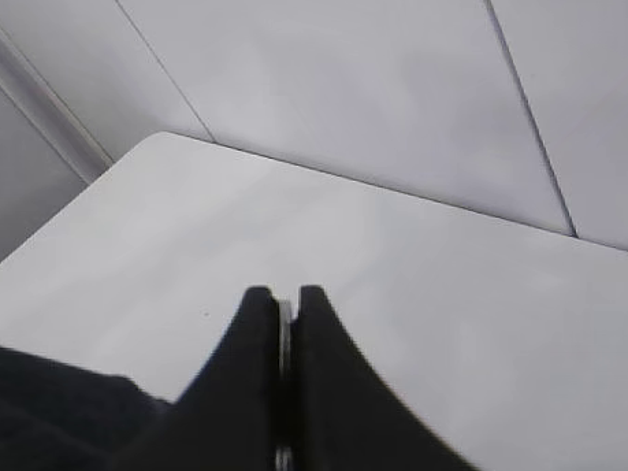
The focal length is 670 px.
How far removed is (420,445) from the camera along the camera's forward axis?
0.242ft

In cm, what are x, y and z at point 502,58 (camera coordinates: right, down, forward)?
(8.6, -8.0, 30.4)

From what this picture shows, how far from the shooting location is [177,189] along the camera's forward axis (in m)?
0.630

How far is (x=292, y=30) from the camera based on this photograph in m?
0.401

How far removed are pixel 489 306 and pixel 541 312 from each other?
28 mm

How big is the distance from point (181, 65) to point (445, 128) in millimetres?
268

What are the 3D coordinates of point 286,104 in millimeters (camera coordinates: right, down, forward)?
(-20, -96, 485)

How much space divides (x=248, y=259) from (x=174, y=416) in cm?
42.0

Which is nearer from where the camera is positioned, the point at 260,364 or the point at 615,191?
the point at 260,364

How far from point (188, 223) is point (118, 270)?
7.2 cm

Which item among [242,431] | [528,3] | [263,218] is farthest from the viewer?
[263,218]

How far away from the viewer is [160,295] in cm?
52.0

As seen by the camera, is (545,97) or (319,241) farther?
(319,241)

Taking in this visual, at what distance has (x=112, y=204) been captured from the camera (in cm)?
67.4

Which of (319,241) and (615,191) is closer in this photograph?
(615,191)

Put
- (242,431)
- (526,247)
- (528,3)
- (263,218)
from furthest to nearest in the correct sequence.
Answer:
1. (263,218)
2. (526,247)
3. (528,3)
4. (242,431)

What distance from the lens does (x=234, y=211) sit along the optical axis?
55.3 cm

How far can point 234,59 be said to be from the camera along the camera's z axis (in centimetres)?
48.3

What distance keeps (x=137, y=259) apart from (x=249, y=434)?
20.43 inches

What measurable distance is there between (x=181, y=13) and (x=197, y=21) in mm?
17

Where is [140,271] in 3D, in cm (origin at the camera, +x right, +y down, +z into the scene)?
(-14.5, 3.0, 55.8)

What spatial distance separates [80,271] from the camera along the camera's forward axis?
608mm

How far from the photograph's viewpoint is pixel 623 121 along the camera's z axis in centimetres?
28.7
